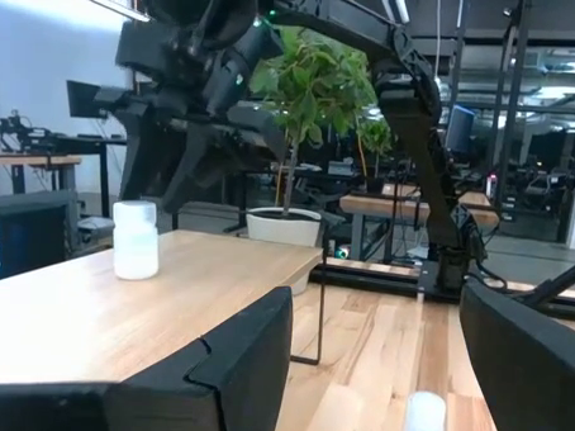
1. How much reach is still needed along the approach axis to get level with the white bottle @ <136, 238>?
20.6 centimeters.
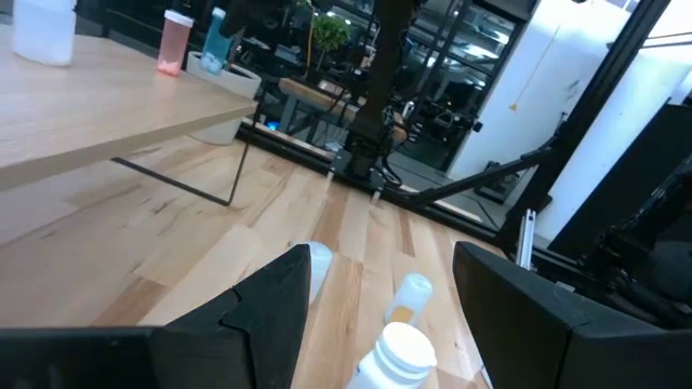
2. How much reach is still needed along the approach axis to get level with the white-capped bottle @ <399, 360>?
8.0 centimeters.
